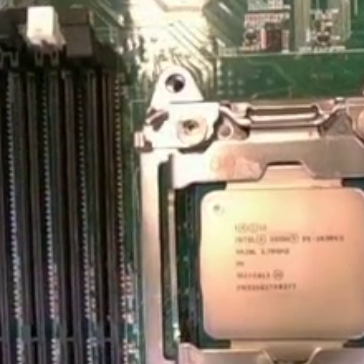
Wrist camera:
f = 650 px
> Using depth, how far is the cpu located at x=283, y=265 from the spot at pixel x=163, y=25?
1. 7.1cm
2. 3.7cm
1.
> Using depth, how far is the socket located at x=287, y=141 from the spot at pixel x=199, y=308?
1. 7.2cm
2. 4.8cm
2.
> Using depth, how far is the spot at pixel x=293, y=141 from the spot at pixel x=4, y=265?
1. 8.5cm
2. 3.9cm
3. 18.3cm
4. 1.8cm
1.
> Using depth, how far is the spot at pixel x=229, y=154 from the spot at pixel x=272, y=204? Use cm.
1.7cm.
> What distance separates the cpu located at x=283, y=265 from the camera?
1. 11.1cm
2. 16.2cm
2.
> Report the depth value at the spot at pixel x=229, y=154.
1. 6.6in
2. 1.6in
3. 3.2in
1.
